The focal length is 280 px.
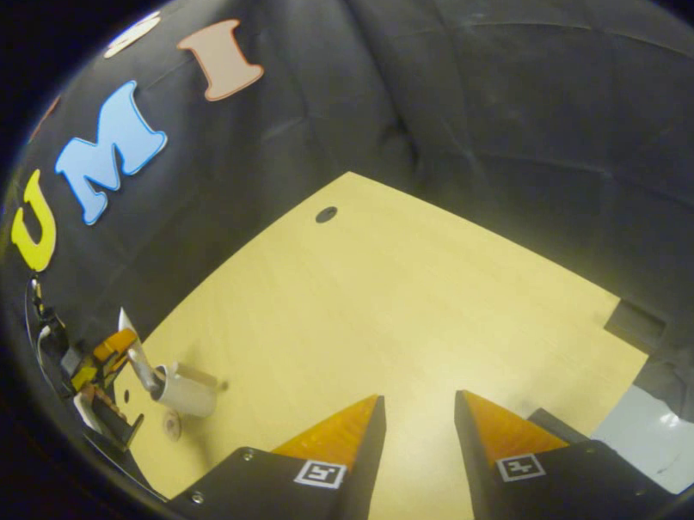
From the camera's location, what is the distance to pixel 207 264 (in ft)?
2.444

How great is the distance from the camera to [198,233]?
0.693 meters

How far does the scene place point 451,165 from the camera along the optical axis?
0.609 m

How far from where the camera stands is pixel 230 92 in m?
0.540

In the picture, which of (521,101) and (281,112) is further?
(281,112)

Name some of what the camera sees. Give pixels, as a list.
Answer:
- coaster (171, 424)
- white cup (187, 391)

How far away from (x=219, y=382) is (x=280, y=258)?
314mm

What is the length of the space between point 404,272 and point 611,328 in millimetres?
292

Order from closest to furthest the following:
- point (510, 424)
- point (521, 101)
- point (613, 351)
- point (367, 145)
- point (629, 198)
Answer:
point (510, 424)
point (613, 351)
point (629, 198)
point (521, 101)
point (367, 145)

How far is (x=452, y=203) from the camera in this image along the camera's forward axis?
27.66 inches

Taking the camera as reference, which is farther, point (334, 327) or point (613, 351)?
point (334, 327)

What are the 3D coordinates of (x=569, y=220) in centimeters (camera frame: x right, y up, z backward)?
(42.0, 9.4, -39.7)

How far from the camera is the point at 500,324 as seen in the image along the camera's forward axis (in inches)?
10.56

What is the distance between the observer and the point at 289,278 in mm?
517

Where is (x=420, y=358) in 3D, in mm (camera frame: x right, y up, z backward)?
(81, -130, -289)

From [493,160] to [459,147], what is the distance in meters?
0.096

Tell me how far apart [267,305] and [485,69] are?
635mm

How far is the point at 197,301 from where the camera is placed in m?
0.643
